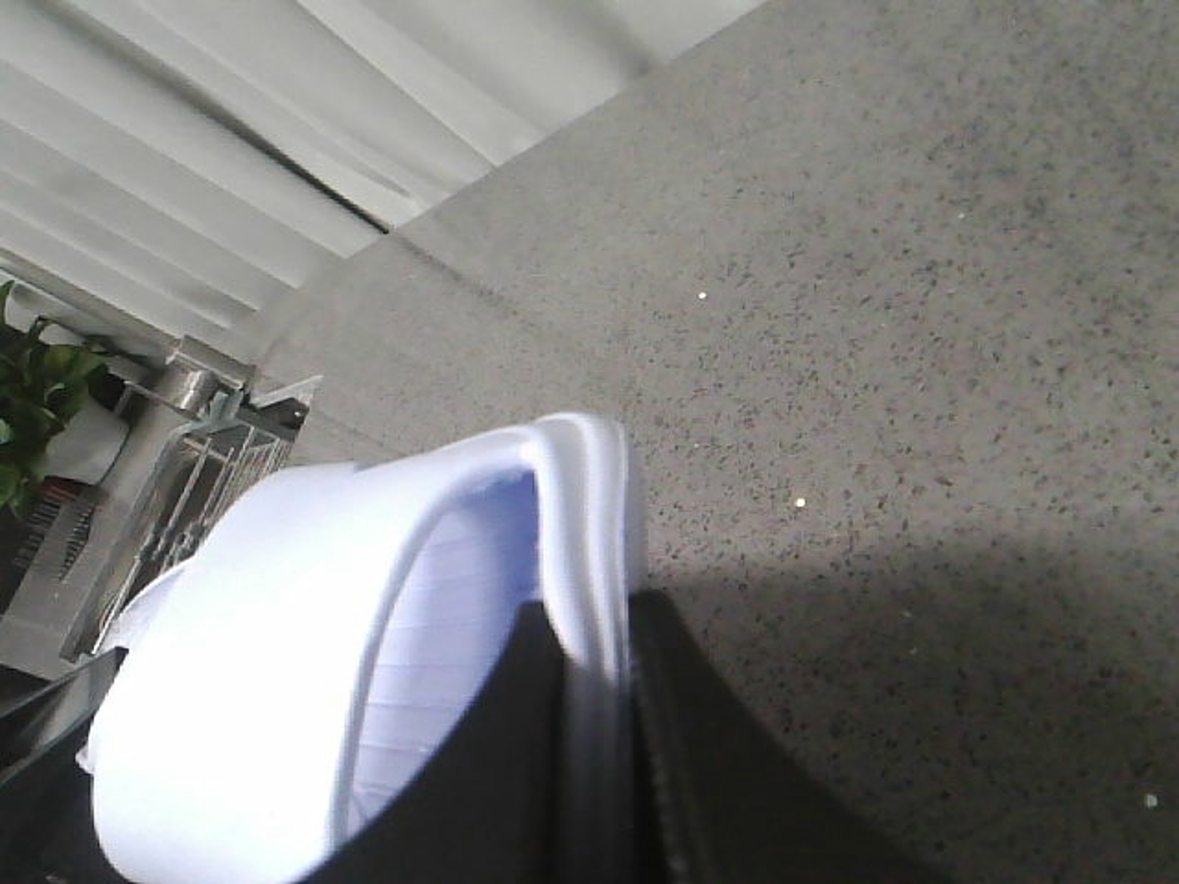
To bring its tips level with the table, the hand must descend 0.176 m.
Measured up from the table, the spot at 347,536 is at 0.196 m.
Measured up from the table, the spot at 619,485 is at 0.184 m.
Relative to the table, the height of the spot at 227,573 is 0.202 m.
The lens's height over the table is 0.252 m.
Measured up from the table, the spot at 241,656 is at 0.200 m.
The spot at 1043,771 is 0.000 m above the table.
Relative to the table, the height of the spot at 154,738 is 0.202 m.
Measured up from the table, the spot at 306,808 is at 0.192 m.
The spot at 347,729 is 0.193 m above the table.
